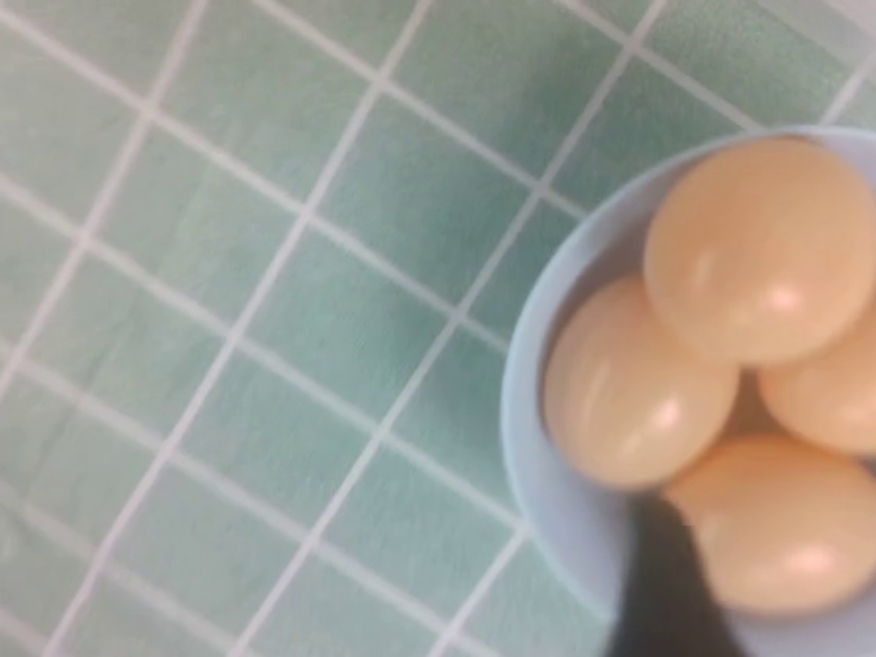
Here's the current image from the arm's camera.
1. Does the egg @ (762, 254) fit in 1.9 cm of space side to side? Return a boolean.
false
